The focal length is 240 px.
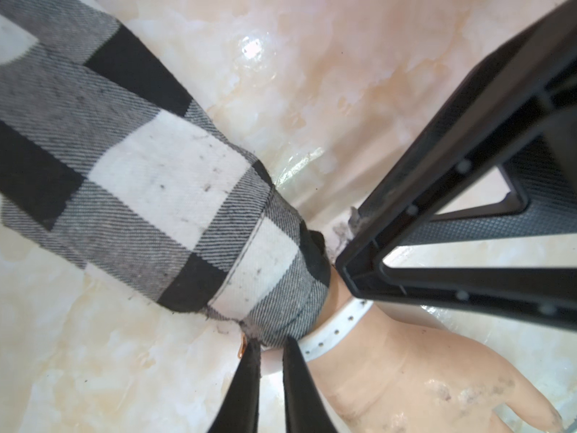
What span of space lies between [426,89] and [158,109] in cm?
14.6

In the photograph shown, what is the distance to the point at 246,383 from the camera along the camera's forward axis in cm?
7.0

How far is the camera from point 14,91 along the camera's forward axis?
7.1 centimetres

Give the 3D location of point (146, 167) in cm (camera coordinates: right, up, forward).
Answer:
(-4.8, 1.5, 7.8)

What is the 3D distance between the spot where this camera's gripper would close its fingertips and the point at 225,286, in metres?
0.034

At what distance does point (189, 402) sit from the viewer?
0.135m

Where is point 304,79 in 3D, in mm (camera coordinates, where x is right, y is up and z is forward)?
(8, 71, 134)

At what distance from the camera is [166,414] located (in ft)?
0.438

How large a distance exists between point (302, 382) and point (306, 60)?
14.0cm

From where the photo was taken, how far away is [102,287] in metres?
0.123

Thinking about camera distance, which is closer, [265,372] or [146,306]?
[265,372]

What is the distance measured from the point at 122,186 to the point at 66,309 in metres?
0.096

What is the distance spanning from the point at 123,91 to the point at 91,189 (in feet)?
0.126

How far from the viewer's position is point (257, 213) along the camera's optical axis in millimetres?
83

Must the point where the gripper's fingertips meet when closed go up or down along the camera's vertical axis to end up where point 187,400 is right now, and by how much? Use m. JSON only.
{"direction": "down", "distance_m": 0.048}

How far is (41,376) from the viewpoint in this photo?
12.1cm

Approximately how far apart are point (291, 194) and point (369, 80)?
2.97 inches

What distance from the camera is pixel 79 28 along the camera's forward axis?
9.1 centimetres

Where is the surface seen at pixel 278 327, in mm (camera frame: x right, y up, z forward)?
(-4, -39, 92)

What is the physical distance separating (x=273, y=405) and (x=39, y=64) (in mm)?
183

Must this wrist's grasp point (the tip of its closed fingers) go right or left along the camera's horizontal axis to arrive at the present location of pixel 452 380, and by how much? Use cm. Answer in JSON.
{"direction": "right", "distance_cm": 7.8}

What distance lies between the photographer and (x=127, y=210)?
2.91 inches

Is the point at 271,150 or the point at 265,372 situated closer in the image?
the point at 265,372

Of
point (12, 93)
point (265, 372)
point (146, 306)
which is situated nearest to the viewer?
point (12, 93)

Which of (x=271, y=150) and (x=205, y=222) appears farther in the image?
(x=271, y=150)

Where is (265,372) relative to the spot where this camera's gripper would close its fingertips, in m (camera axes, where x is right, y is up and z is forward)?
(-0.004, -0.012, 0.006)

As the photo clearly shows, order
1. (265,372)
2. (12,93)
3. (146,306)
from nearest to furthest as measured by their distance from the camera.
(12,93) < (265,372) < (146,306)
